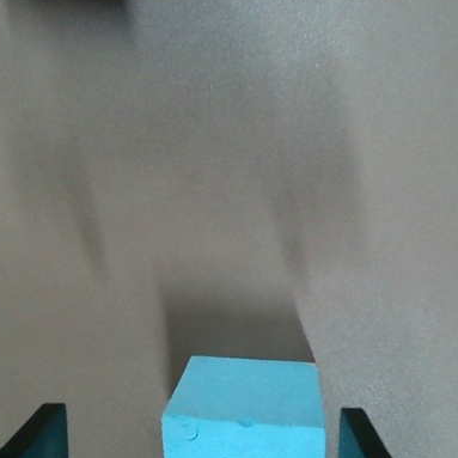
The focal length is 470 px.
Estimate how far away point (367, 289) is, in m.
0.214
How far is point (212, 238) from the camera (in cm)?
21.8
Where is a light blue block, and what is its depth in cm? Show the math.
Position in the image: (244, 421)
Edges: (164, 447), (324, 447)
Size in pixels = 324 - 164 = 160 px
Actual size ≈ 6.0 cm
Distance = focal length × actual size / size in pixels = 470 × 6.0 / 160 = 17.6 cm
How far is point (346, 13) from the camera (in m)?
0.193
